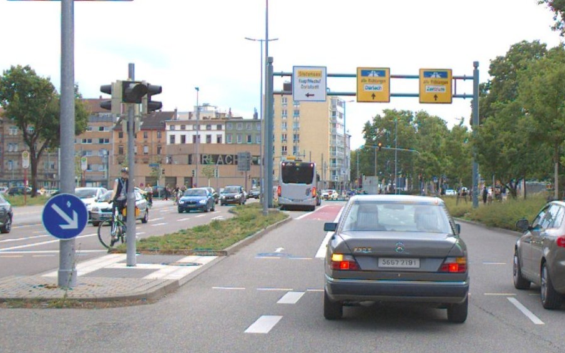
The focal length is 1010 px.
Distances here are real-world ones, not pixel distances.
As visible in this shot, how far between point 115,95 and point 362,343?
9.71 meters

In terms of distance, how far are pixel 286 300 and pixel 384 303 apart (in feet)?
8.21

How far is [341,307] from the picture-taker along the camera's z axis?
11.3 metres

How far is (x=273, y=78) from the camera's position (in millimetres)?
51940

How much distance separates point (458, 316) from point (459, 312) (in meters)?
0.04

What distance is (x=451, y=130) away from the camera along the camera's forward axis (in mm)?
59089

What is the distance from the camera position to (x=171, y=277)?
1540 centimetres

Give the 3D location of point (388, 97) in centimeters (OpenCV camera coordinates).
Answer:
(547, -389, 5196)

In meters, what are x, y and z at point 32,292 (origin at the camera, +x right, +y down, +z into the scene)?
(-3.15, 1.41, 13.33)

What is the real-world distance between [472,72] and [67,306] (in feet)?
138

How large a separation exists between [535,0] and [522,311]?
32.1 metres

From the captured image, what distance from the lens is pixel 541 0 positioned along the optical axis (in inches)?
1668

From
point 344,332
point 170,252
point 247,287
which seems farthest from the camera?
point 170,252

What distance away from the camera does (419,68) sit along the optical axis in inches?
2051

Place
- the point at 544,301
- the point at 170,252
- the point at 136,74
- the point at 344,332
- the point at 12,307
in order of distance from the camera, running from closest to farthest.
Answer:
the point at 344,332, the point at 12,307, the point at 544,301, the point at 136,74, the point at 170,252

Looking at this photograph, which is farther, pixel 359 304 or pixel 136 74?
pixel 136 74

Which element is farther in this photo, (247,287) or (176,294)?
(247,287)

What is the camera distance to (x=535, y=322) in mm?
11733

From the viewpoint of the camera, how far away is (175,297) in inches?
534

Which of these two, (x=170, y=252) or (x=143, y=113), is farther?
(x=170, y=252)

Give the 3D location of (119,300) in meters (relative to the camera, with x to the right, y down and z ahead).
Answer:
(-2.01, 1.48, 12.87)

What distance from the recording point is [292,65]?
5151 centimetres

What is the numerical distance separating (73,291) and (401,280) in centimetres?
468
